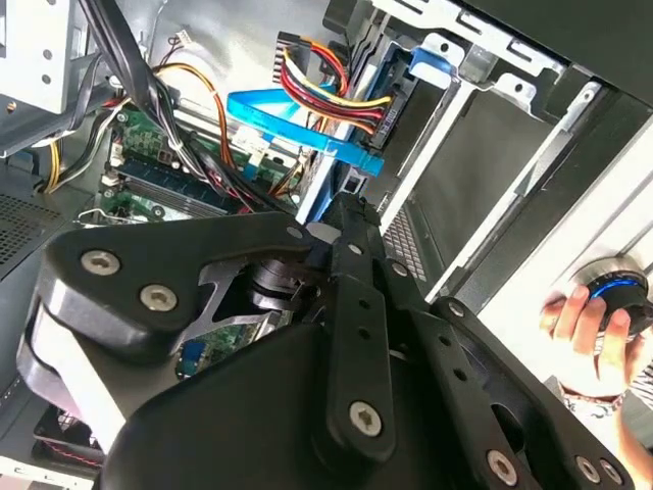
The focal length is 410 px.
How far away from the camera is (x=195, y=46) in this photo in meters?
0.301

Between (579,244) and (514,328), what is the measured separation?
118 mm

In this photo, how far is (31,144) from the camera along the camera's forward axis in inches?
8.23

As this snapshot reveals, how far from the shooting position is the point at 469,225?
24.8 centimetres

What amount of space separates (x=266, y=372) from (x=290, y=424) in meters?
0.010

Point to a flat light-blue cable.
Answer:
(300,131)

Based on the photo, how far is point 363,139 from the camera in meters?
0.185

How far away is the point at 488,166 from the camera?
9.65 inches

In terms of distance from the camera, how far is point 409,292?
11.8 cm

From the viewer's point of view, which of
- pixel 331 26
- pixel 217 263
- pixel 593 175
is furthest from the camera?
pixel 593 175

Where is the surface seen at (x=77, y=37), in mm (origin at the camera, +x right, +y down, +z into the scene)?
(-176, -147, 285)

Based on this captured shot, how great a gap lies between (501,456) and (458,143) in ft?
0.876

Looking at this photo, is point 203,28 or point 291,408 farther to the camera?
point 203,28

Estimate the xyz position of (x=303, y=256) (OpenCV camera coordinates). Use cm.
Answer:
(-0.6, 0.4, 11.3)

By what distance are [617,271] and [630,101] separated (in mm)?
302

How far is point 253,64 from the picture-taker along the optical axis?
0.308 meters

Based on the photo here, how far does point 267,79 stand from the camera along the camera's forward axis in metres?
0.314

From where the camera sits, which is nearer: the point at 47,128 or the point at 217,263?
the point at 217,263
